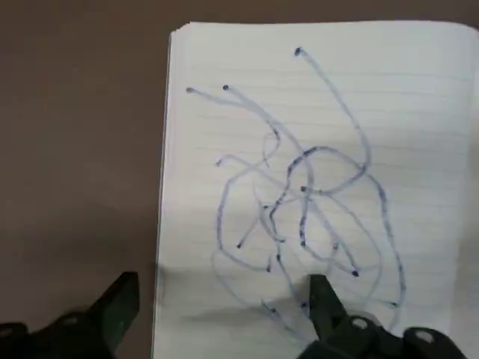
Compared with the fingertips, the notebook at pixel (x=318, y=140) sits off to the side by 4.5 cm to the right.
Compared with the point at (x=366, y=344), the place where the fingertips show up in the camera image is higher.
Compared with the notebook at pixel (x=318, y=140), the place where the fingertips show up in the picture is lower.
